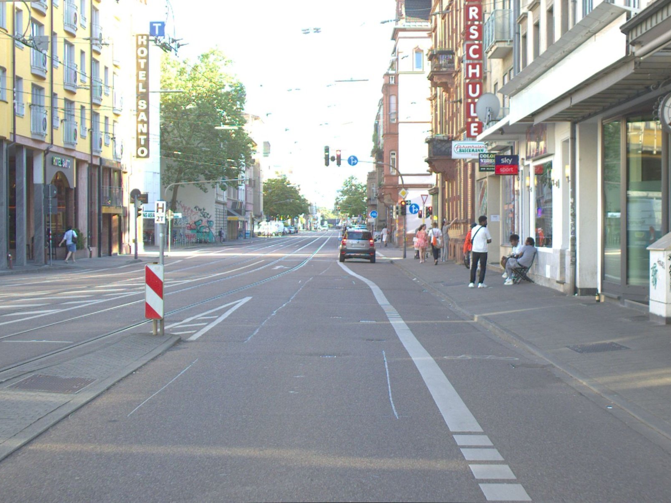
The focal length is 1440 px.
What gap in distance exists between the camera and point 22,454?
31.5ft

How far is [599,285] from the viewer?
30213 mm

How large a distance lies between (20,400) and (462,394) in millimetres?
4034

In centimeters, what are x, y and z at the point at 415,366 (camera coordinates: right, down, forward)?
(89, 127, 1596)

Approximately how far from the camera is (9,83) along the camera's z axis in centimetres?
5369

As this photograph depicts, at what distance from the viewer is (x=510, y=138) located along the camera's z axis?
40303 mm

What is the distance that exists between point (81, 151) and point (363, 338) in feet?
162

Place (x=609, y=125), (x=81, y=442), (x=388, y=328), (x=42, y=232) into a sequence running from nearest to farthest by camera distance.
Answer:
(x=81, y=442) < (x=388, y=328) < (x=609, y=125) < (x=42, y=232)

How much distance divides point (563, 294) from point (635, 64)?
1166cm

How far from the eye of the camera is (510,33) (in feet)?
137

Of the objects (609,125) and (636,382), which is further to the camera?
(609,125)

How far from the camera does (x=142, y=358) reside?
1658 centimetres

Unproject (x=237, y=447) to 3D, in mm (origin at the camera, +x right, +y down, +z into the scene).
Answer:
(-681, 1345, 9959)

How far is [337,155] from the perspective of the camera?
7810cm

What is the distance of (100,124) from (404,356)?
57.5m

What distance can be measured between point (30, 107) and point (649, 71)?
4038 cm

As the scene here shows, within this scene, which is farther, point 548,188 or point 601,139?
point 548,188

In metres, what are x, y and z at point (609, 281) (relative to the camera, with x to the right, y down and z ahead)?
(5.77, 0.62, 30.22)

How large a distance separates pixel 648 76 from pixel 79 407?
40.6 feet

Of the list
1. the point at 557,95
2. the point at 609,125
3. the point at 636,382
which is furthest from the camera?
the point at 609,125

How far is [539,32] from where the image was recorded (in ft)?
127

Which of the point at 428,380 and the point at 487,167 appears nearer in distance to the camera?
the point at 428,380

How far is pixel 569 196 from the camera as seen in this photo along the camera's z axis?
3315cm
